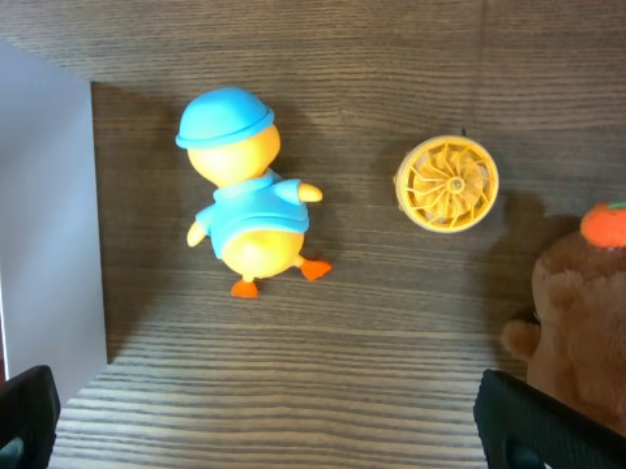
Looking at the surface at [378, 340] and the surface at [494, 166], what sits nearer the lens is the surface at [494, 166].
Of the two, the surface at [257, 147] and the surface at [303, 344], the one nearest the camera is the surface at [257, 147].
The camera sees the surface at [170, 106] at a depth of 25.3 cm.
From the lens, the surface at [429, 253] is about 26.1 cm away.
The depth of the surface at [404, 287] is 26.3 cm.
Going straight from the surface at [494, 166] to the surface at [257, 147] covers 12.4 cm.
